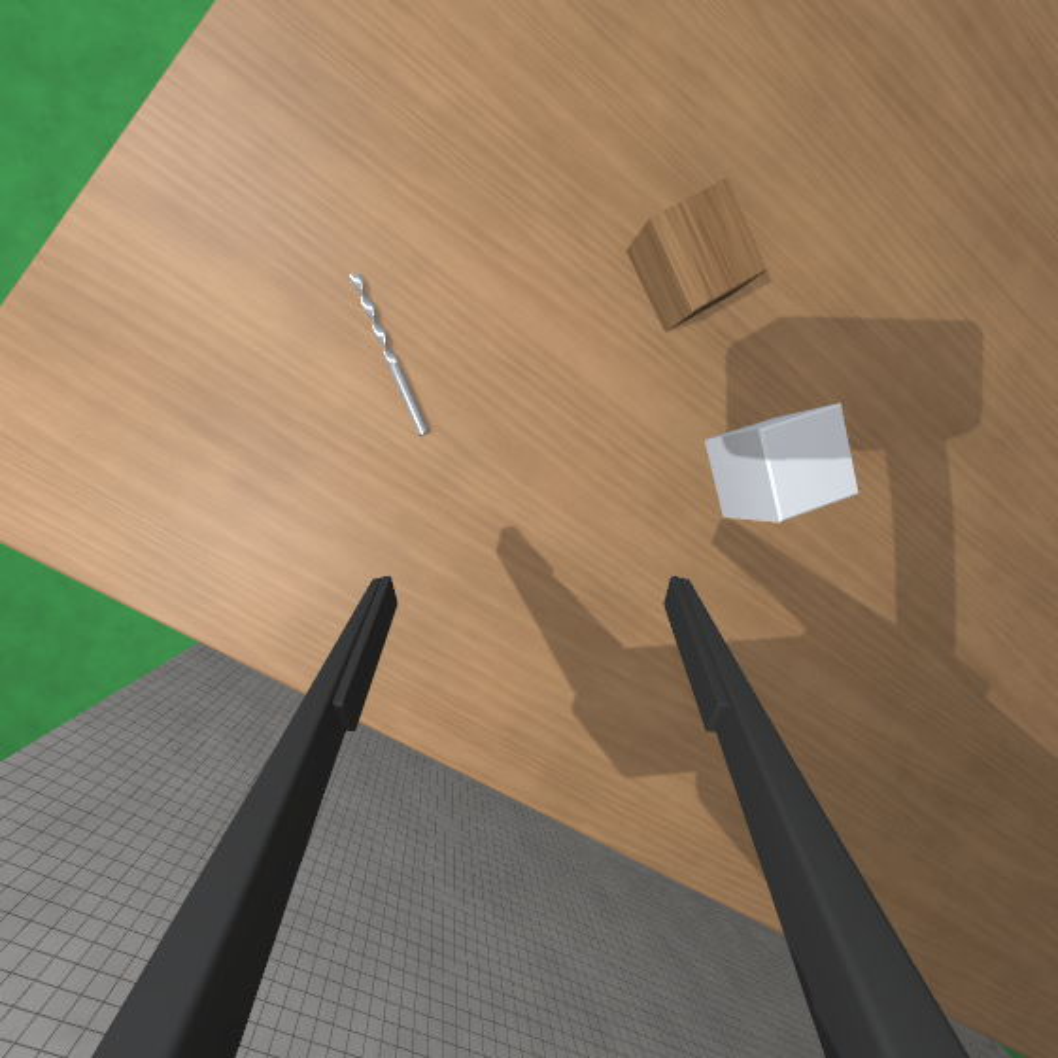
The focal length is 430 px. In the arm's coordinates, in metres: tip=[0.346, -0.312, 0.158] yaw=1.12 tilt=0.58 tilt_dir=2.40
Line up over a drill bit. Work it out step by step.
Drill bit: at (390, 358)
Where the gripper would land: (500, 553)
Error right in the picture ≈ -0.044 m
Error up in the picture ≈ 0.081 m
Picture right, in the arm's axes = (cos(yaw), sin(yaw)) = (cos(1.12), sin(1.12)) = (0.436, 0.900)
Picture up, in the arm's axes = (-sin(yaw), cos(yaw)) = (-0.900, 0.436)
Move = error right × picture right + error up × picture up = -0.044 × (0.436, 0.900) + 0.081 × (-0.900, 0.436) = (-0.092, -0.004) m
Target = tip + move = (0.346, -0.312) + (-0.092, -0.004) = (0.254, -0.316) m
Distance to move = √((-0.092)² + (-0.004)²) = 0.092 m
Lined up before moving (within 0.02 m)? 0.092 ≥ 0.02, so no
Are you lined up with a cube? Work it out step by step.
Cube: at (783, 465)
Where the gripper would land: (500, 553)
Error right in the picture ≈ 0.107 m
Error up in the picture ≈ 0.038 m
Picture right, in the arm's axes = (cos(yaw), sin(yaw)) = (cos(1.12), sin(1.12)) = (0.436, 0.900)
Picture up, in the arm's axes = (-sin(yaw), cos(yaw)) = (-0.900, 0.436)
Move = error right × picture right + error up × picture up = 0.107 × (0.436, 0.900) + 0.038 × (-0.900, 0.436) = (0.012, 0.113) m
Target = tip + move = (0.346, -0.312) + (0.012, 0.113) = (0.358, -0.199) m
Distance to move = √(0.012² + 0.113²) = 0.114 m
Lined up (within 0.02 m)? 0.114 ≥ 0.02, so no
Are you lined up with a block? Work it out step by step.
Block: at (696, 254)
Where the gripper would land: (500, 553)
Error right in the picture ≈ 0.076 m
Error up in the picture ≈ 0.121 m
Picture right, in the arm's axes = (cos(yaw), sin(yaw)) = (cos(1.12), sin(1.12)) = (0.436, 0.900)
Picture up, in the arm's axes = (-sin(yaw), cos(yaw)) = (-0.900, 0.436)
Move = error right × picture right + error up × picture up = 0.076 × (0.436, 0.900) + 0.121 × (-0.900, 0.436) = (-0.076, 0.121) m
Target = tip + move = (0.346, -0.312) + (-0.076, 0.121) = (0.270, -0.191) m
Distance to move = √((-0.076)² + 0.121²) = 0.143 m
Lined up (within 0.02 m)? 0.143 ≥ 0.02, so no
